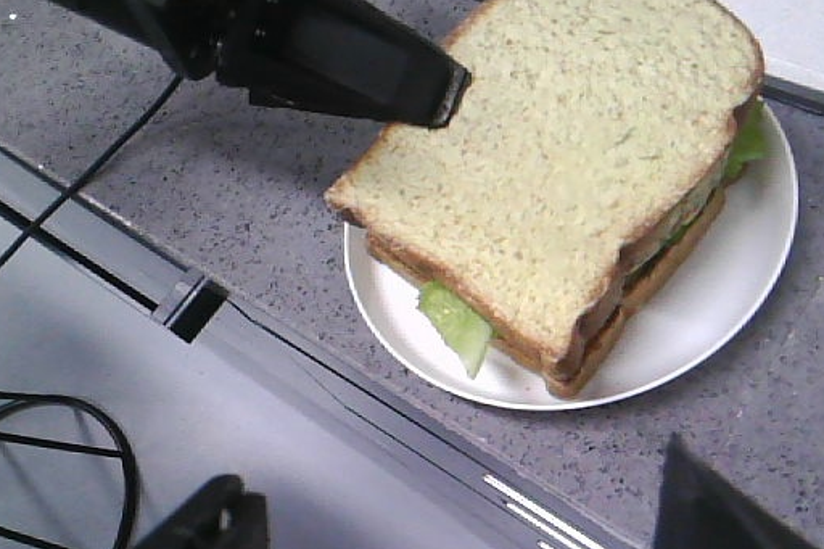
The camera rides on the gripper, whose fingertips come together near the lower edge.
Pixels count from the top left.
Projected onto the approach axis, the distance from the fingertips to the bread comes to 7.1 in.
To bring the tool in line with the bread, nudge it right.
